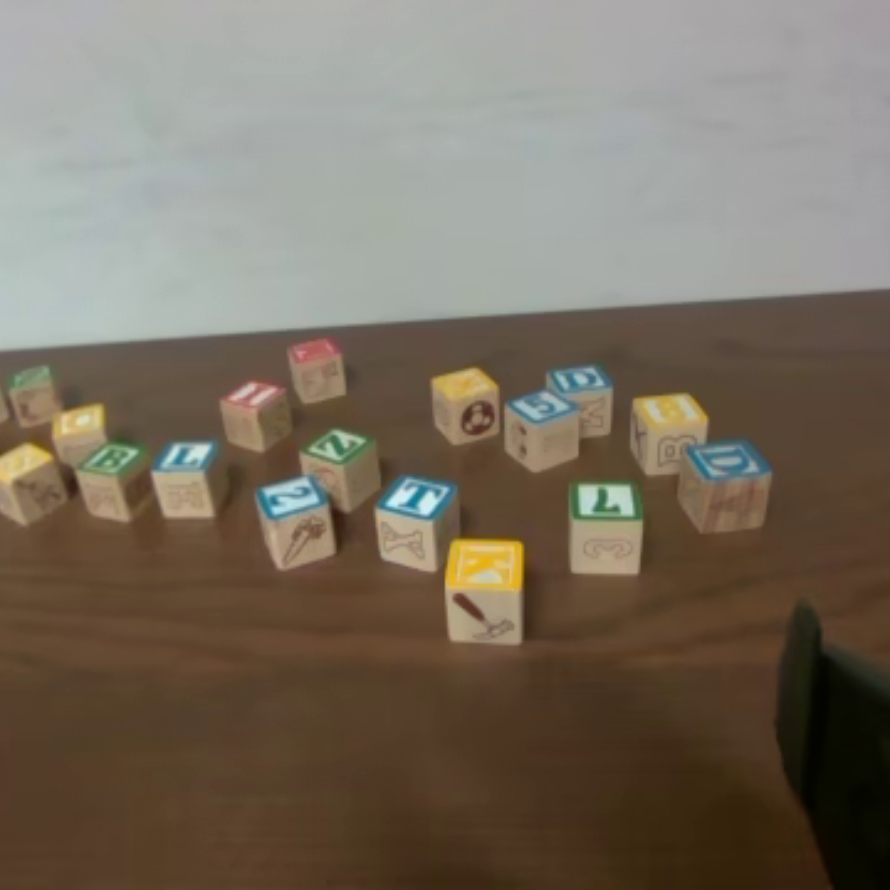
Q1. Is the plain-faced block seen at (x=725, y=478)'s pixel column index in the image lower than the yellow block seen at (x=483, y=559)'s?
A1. no

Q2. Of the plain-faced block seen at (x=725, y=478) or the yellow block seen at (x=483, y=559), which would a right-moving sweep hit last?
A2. the plain-faced block

